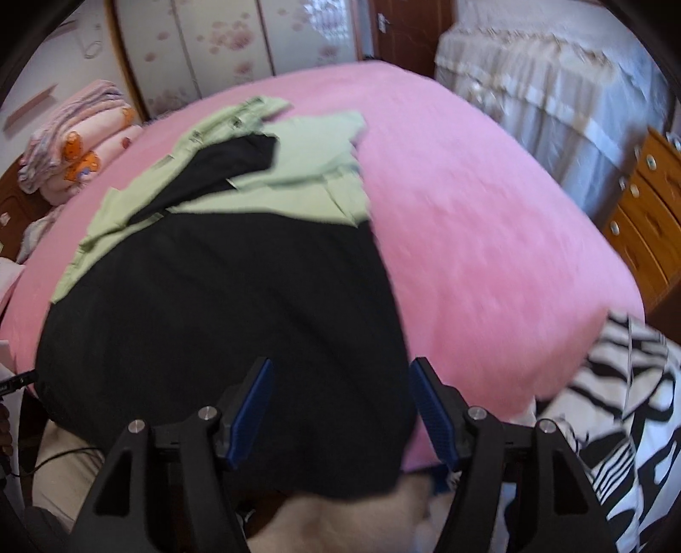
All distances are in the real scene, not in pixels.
Going straight from the spot at pixel (239, 320) to the spot at pixel (266, 488) covers 11.8 cm.
Measured in 3D, the distance from the spot at pixel (401, 362) to the spot at pixel (293, 163) is 27.6 cm.
In this image, the depth of the spot at pixel (401, 362) is roughly 15.6 cm.
The scene depth at the spot at pixel (293, 163) is 30.4 cm.
The estimated depth of the spot at pixel (299, 129) from the camera is 38.7 cm.
Relative to the camera, the spot at pixel (266, 488) sits at a depth of 12.1 cm.
Seen from the camera, the spot at pixel (386, 406) lies at a depth of 13.9 cm.
Looking through the camera, the spot at pixel (332, 269) is about 18.9 cm away.
